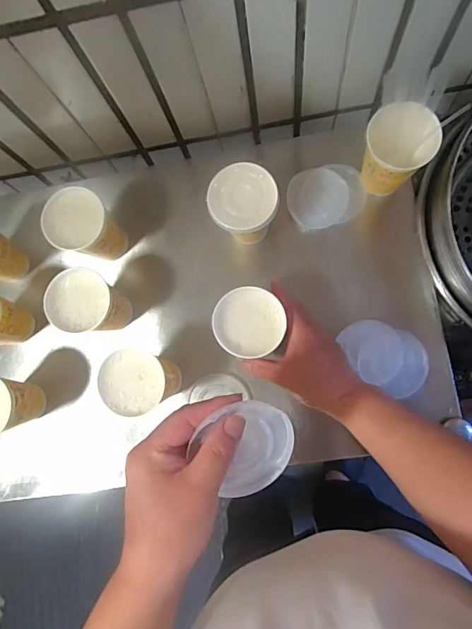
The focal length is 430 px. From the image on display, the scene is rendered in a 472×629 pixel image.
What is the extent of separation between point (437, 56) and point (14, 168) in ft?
1.981

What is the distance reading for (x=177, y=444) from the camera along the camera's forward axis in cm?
30.3

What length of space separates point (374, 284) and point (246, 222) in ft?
0.624

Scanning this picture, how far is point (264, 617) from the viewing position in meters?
0.305

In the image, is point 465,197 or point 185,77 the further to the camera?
point 465,197

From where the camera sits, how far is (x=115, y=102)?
55.0 cm

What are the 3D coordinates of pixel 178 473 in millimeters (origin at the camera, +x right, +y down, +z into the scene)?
(-39, 106, 289)

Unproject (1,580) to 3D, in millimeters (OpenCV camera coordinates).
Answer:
(-712, 809, 1310)

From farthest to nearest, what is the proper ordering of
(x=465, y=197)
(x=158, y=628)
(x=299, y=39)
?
(x=465, y=197)
(x=299, y=39)
(x=158, y=628)

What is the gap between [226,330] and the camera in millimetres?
472

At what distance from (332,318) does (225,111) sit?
12.43 inches

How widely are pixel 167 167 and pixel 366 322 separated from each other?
1.281ft

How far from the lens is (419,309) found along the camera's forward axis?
53.6 cm

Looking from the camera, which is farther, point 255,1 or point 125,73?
point 125,73

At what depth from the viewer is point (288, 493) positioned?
3.564ft

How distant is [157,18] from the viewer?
0.426m

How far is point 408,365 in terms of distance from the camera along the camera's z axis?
51.6cm

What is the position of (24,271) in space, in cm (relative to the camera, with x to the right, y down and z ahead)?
(-29.9, -6.0, 60.8)

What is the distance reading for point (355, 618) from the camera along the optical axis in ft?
0.902

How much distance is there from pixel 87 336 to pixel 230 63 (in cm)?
49.0

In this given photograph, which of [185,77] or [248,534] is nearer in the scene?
[185,77]

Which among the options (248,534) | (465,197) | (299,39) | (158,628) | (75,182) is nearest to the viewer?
(158,628)

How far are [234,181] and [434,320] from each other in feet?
0.968
